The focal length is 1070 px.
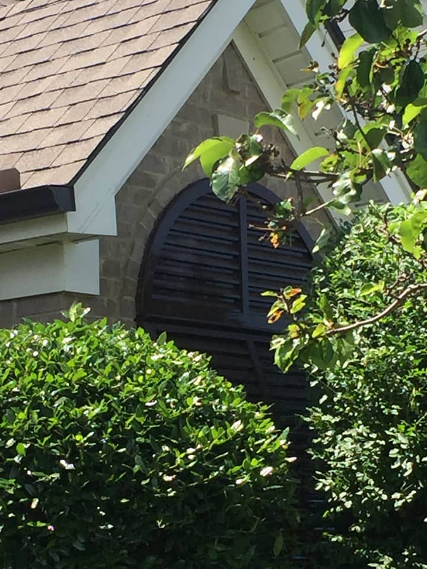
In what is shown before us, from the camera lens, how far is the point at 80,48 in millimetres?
7797

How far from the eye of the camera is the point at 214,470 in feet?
15.9

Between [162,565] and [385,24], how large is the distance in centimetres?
263

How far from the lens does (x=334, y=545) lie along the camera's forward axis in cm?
636

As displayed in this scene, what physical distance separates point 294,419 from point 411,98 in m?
4.62

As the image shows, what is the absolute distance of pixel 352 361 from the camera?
6164 mm

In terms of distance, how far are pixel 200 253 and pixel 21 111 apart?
1574 mm

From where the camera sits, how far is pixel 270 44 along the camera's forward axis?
8.34m

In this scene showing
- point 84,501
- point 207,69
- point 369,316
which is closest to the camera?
point 84,501

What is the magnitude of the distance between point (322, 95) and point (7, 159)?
3.10m

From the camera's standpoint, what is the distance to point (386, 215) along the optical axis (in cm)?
646

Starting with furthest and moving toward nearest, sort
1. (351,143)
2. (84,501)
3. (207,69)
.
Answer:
1. (207,69)
2. (84,501)
3. (351,143)

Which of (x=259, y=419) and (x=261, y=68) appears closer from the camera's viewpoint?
(x=259, y=419)

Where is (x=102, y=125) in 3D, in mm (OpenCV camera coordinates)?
(-672, -964, 6484)

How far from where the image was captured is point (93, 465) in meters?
4.68

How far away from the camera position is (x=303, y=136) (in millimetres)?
8695

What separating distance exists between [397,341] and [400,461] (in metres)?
0.68

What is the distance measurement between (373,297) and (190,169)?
6.68ft

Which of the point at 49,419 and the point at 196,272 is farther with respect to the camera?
the point at 196,272

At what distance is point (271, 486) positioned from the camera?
5.10 metres

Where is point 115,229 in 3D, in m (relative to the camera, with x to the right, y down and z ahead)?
(-0.59, -0.33, 6.40)

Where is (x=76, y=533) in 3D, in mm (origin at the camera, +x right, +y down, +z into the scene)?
(-589, 1067, 4574)

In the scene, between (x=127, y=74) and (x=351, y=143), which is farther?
(x=127, y=74)
